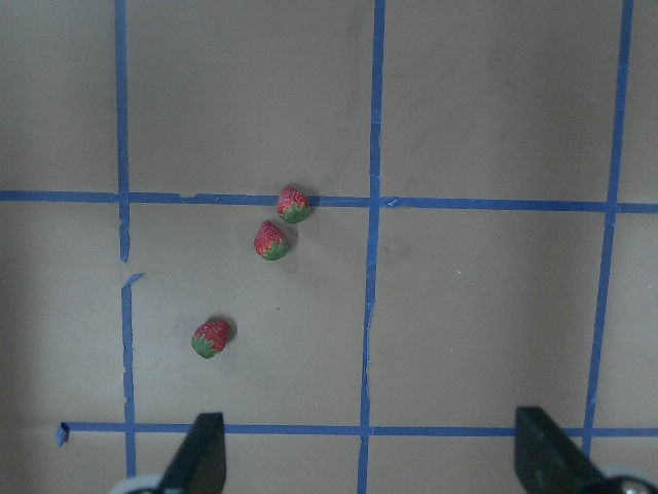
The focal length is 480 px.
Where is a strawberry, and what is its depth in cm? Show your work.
Pixel: (293, 208)
Endpoints: (278, 198), (307, 215)
Span in pixels = √((307 − 278)² + (215 − 198)²) = 34 px
True span ≈ 3.1 cm
Distance from the camera = focal length × true span ÷ span in pixels = 480 × 3.1 ÷ 34 = 43.8 cm
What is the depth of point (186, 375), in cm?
48.7
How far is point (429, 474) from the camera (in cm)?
50.6
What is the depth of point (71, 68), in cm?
44.6
